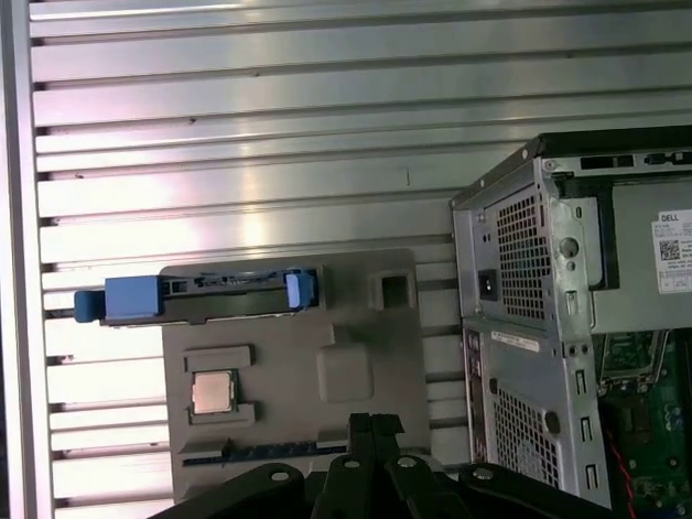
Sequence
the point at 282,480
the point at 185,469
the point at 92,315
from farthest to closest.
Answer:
the point at 185,469 → the point at 92,315 → the point at 282,480

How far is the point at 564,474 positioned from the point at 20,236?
44.2 cm

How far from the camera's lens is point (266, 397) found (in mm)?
363

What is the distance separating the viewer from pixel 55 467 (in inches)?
14.29

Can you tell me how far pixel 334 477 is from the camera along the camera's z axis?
10.3cm

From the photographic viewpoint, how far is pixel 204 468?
0.355 metres

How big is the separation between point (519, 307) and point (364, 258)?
0.138 metres

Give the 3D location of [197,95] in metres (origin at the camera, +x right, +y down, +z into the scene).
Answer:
(-0.131, -0.145, 0.386)

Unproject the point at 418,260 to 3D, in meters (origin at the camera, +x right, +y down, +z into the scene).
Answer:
(0.063, 0.001, 0.383)

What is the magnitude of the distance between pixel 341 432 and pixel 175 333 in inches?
6.33

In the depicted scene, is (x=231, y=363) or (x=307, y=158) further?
(x=307, y=158)

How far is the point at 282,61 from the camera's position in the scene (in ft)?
1.279

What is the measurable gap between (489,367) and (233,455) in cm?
21.2

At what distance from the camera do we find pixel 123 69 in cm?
38.5

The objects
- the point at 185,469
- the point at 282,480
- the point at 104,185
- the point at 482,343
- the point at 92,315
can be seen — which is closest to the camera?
the point at 282,480

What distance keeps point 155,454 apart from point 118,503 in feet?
0.170

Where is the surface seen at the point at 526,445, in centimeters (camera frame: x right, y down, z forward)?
(10.7, 11.1, 25.7)

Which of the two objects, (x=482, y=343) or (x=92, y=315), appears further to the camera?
(x=482, y=343)

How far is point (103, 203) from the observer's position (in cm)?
37.8

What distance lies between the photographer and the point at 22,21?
383mm

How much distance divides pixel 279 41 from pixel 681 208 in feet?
1.089

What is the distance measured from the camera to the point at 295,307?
0.217 metres

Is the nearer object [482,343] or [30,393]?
[482,343]
